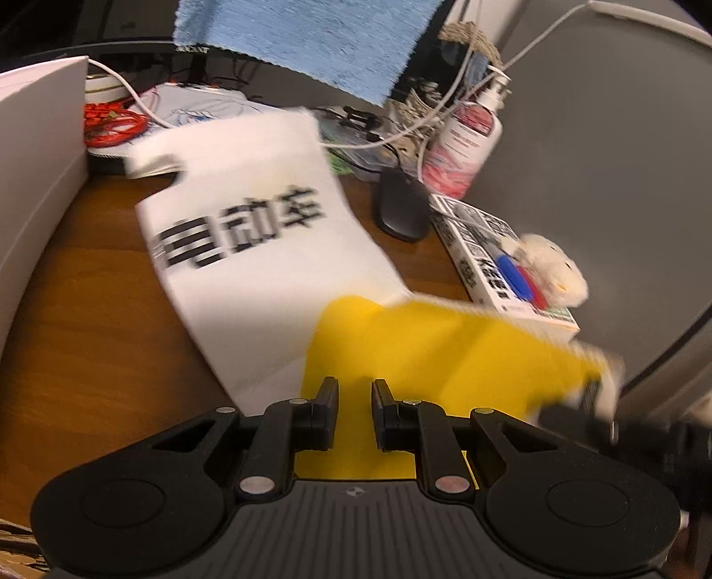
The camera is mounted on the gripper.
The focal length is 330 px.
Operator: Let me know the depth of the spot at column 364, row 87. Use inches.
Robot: About 14.8 inches.
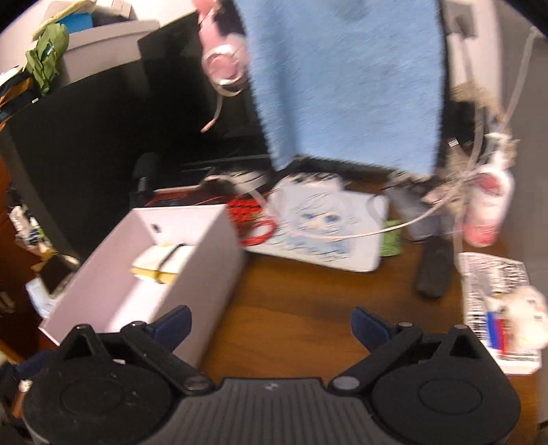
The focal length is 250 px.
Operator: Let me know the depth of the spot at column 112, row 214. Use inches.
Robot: About 18.2 inches.
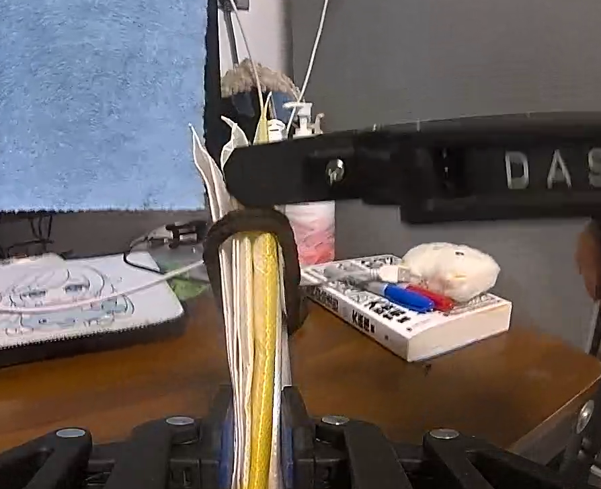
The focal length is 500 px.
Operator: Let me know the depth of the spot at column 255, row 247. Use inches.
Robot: About 5.8 inches.
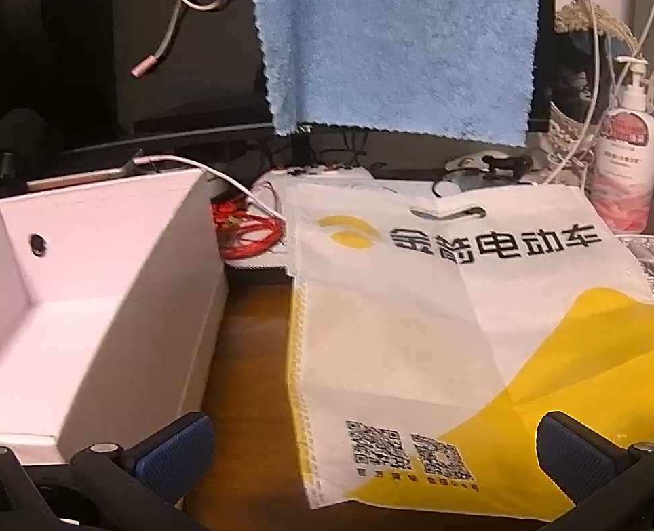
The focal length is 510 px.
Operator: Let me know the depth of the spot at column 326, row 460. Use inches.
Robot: About 7.7 inches.
